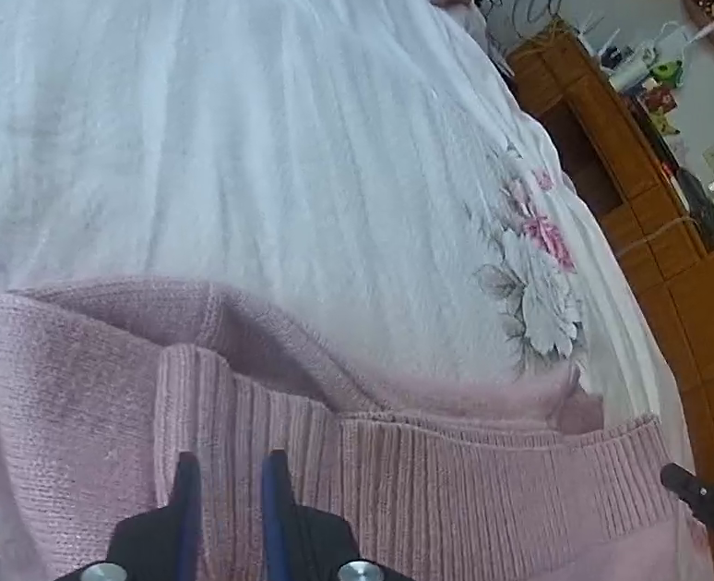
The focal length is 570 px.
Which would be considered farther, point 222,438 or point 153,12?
point 153,12

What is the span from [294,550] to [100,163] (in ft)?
0.68

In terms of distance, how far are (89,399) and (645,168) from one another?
7.093 feet

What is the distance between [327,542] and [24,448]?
10.4 centimetres

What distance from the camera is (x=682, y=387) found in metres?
1.67

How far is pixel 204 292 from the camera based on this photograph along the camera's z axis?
202 millimetres

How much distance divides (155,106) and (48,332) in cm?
16.5

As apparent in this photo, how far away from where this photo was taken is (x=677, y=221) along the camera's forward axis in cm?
178.0

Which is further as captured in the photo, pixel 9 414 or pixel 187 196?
pixel 187 196

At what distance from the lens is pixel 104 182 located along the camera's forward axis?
22.7cm

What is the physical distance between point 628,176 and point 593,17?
852 millimetres

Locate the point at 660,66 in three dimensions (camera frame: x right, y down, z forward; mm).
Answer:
(1528, -1066, 2318)

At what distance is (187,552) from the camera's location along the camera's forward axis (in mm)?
81

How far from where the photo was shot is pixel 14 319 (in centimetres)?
14.8

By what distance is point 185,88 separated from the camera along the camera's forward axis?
0.984 ft

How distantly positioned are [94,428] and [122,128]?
0.16m

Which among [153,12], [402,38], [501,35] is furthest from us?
[501,35]

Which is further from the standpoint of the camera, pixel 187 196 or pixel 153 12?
pixel 153 12

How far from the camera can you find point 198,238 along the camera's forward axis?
9.98 inches

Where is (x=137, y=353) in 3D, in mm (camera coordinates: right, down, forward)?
(-70, 20, 172)

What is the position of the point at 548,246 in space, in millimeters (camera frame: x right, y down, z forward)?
(219, -51, 614)

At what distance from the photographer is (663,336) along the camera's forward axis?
1.75 metres

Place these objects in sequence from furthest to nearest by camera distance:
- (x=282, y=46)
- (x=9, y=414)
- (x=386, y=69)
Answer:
(x=386, y=69)
(x=282, y=46)
(x=9, y=414)
